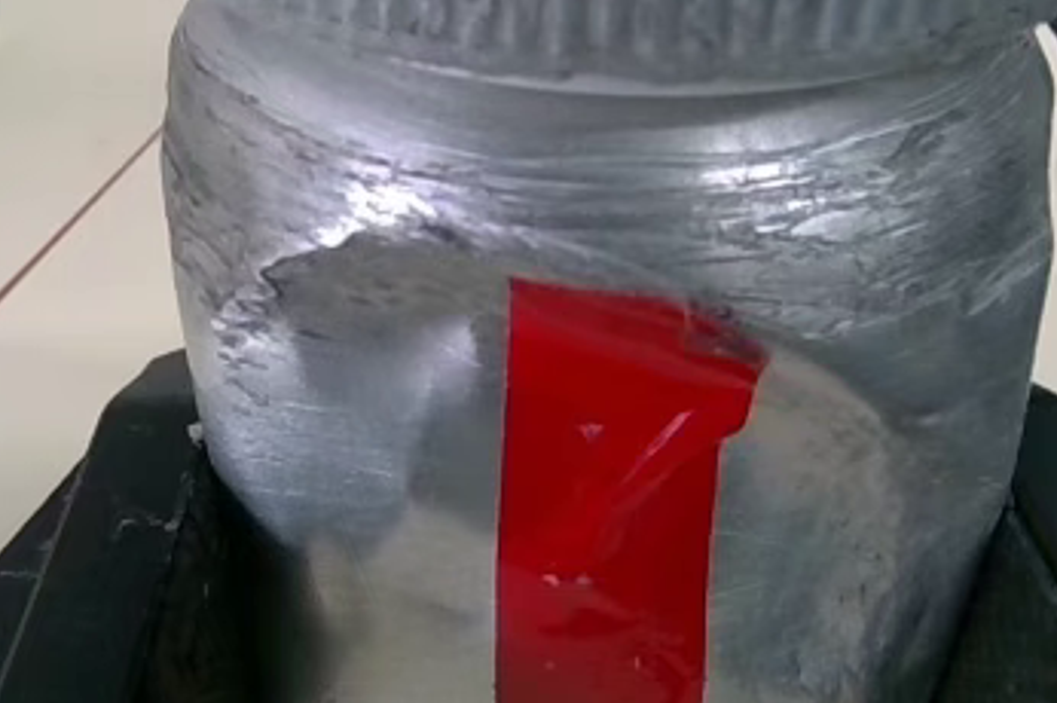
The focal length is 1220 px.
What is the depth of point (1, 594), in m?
0.066
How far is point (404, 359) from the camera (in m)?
0.060
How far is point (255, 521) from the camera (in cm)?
7.0
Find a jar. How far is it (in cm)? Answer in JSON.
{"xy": [612, 542], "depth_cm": 6.0}
